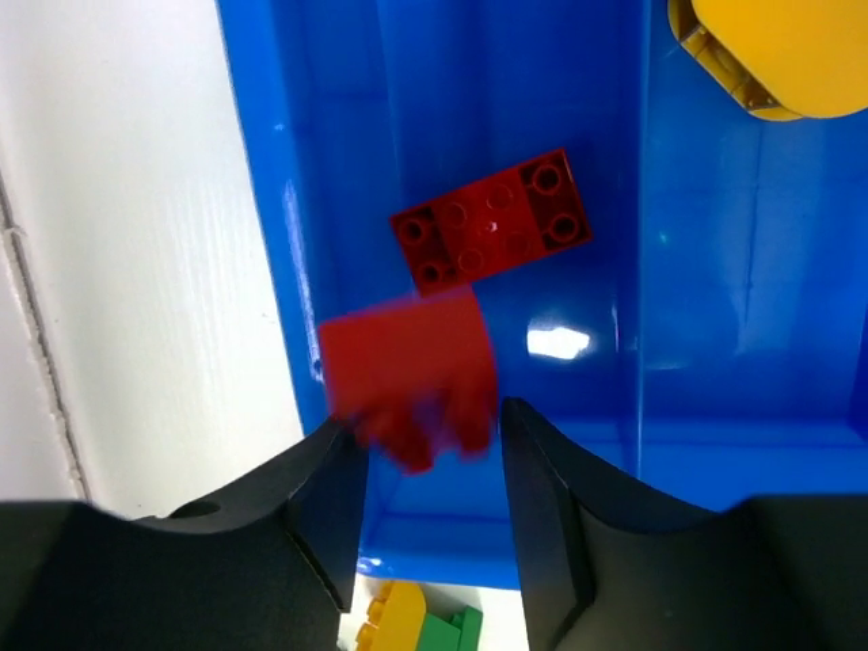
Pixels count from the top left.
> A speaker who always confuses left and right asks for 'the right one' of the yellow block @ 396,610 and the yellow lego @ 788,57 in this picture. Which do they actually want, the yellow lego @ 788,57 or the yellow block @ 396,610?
The yellow block
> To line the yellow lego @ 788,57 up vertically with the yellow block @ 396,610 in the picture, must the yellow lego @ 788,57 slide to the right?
No
